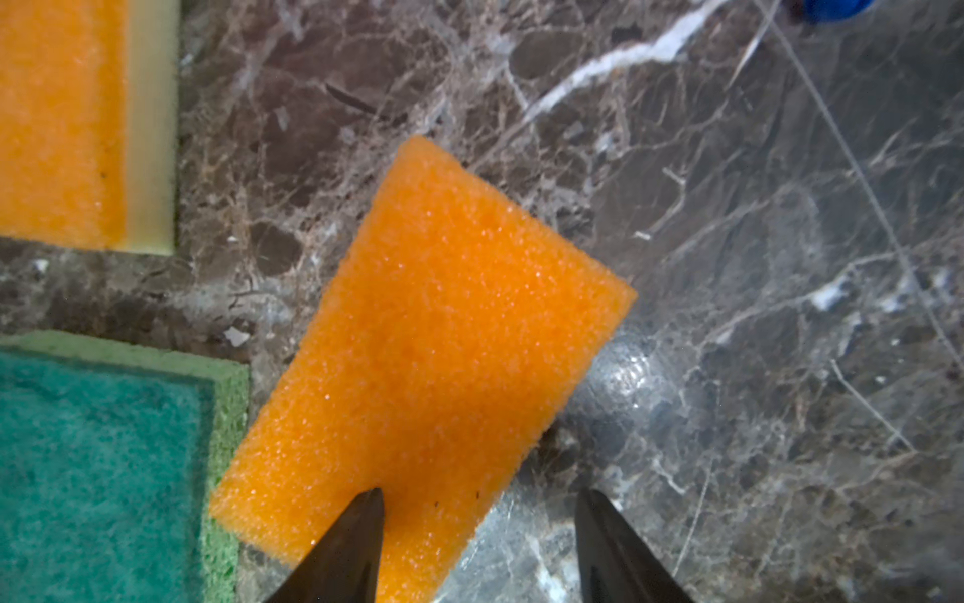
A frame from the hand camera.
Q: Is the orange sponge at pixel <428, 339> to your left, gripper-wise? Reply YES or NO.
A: YES
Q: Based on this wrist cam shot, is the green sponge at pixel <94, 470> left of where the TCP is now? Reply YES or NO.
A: YES
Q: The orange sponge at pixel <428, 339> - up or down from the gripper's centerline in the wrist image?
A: up
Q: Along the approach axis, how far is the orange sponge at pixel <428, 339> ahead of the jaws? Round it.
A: 0.02 m
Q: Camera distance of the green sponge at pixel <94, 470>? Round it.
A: 0.10 m
